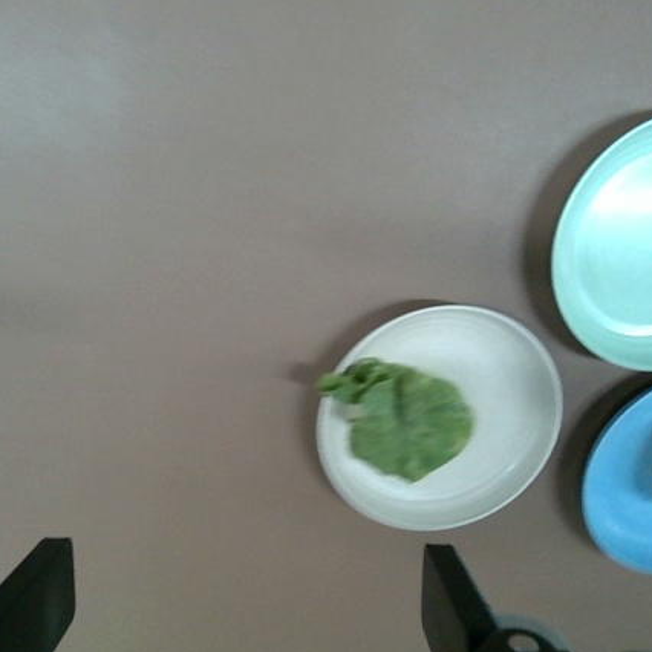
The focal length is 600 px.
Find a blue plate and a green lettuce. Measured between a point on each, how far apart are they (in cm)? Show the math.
Blue plate: pixel (634, 521), depth ≈ 53.6 cm
Green lettuce: pixel (409, 417), depth ≈ 49.0 cm
Difference across the image ≈ 23.8 cm
Depth difference = 53.6 - 49.0 = 4.6 cm
Total distance = √(difference across the image² + depth difference²) = √(23.8² + 4.6²) = 24.2 cm
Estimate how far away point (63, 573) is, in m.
0.145
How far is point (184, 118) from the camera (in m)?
0.422
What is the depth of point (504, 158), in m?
0.443
